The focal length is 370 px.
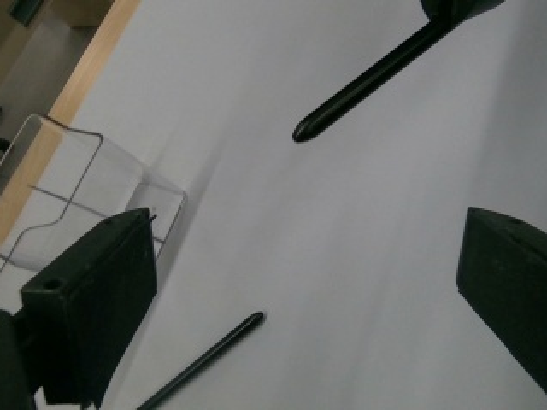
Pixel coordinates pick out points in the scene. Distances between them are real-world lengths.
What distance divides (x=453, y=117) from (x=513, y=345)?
17.8 cm

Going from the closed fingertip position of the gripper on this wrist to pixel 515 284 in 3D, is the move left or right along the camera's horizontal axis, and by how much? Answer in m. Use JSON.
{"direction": "right", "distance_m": 0.043}

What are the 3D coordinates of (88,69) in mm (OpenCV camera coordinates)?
(-235, -172, 464)

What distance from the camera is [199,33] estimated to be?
364 mm

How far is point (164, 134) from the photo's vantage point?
32.7 centimetres

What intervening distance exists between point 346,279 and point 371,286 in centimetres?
1.5

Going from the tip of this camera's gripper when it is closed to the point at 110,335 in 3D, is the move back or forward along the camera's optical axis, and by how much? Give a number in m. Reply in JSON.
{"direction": "back", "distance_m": 0.039}

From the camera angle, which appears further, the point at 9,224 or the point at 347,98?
the point at 9,224

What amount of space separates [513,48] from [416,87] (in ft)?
0.19

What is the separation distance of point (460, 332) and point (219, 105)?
0.24 m

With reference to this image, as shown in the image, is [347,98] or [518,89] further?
[518,89]

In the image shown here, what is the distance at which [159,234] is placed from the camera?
272 mm

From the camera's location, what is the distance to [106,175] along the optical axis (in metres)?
0.22

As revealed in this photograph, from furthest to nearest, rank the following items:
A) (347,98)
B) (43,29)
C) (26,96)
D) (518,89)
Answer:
(43,29) → (26,96) → (518,89) → (347,98)

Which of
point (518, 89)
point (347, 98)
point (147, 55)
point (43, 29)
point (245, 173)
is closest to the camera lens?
point (347, 98)

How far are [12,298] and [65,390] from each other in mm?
162

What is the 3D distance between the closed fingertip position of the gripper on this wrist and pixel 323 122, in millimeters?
36

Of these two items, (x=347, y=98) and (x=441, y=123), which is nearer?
(x=347, y=98)

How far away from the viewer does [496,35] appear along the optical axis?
0.767 feet

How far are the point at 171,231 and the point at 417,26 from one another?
232 millimetres

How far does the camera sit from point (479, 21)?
242 mm

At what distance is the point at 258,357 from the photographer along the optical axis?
0.22m

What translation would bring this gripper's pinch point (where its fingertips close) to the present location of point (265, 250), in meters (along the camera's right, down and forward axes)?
(-0.013, 0.022, 0.130)

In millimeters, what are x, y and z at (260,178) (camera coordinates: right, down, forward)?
(-9, -19, 267)

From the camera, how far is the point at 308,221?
0.24 meters

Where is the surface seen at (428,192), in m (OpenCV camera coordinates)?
(0.089, -0.007, 0.215)

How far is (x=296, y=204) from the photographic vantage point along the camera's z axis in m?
0.25
